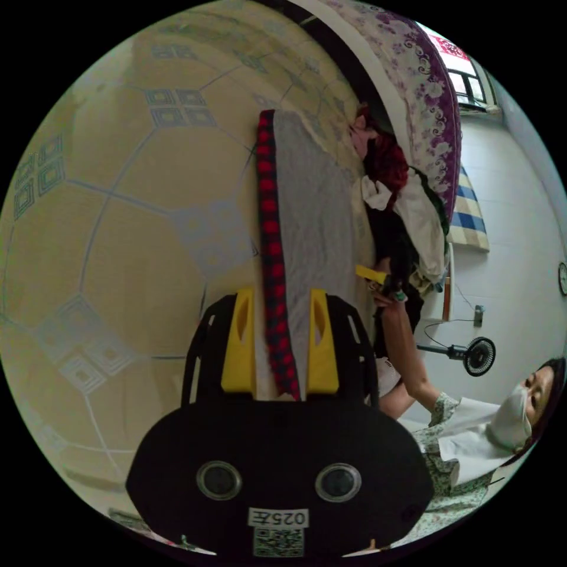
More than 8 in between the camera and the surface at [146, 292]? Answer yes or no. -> No
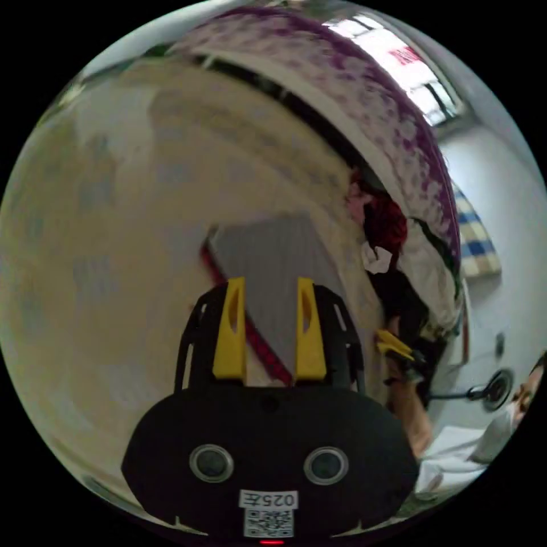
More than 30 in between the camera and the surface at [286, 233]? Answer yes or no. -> No
